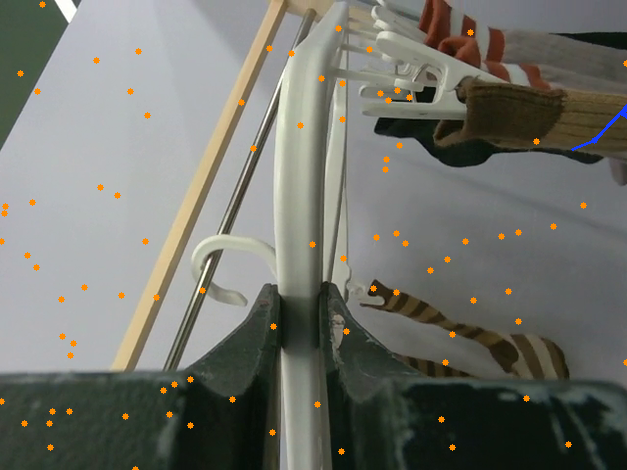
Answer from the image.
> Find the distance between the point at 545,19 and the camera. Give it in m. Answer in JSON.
{"estimate_m": 0.603}
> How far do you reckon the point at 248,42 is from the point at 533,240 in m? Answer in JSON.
{"estimate_m": 0.535}
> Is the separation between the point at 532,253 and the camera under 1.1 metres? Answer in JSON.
{"estimate": true}
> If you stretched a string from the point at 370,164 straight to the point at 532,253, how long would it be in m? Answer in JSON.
{"estimate_m": 0.273}
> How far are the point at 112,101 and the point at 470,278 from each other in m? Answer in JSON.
{"estimate_m": 0.588}
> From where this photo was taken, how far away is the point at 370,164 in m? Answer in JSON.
{"estimate_m": 0.646}
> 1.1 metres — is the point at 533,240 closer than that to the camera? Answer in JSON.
{"estimate": true}
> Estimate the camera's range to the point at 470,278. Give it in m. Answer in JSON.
{"estimate_m": 0.611}
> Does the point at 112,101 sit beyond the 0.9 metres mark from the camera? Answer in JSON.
{"estimate": false}
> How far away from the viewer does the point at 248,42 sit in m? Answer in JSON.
{"estimate_m": 0.670}
